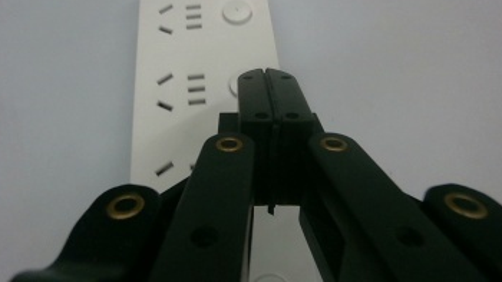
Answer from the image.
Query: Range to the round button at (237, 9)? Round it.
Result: about 0.16 m
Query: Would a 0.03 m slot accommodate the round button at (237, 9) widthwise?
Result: yep
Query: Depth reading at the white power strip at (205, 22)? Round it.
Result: about 0.16 m
